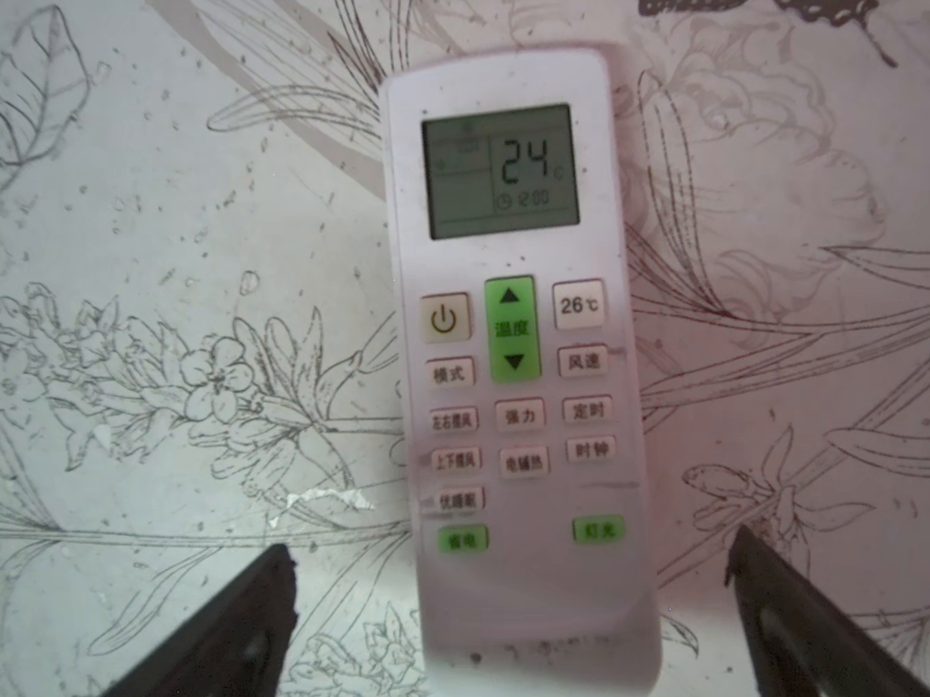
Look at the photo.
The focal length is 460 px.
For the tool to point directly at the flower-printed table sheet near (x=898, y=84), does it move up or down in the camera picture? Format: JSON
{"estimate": "up"}

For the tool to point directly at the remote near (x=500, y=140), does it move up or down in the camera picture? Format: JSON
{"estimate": "up"}

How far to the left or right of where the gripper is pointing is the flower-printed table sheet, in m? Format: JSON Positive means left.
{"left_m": -0.100}

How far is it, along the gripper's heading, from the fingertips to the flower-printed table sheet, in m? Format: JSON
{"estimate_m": 0.068}

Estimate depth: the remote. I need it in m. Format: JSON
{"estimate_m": 0.111}

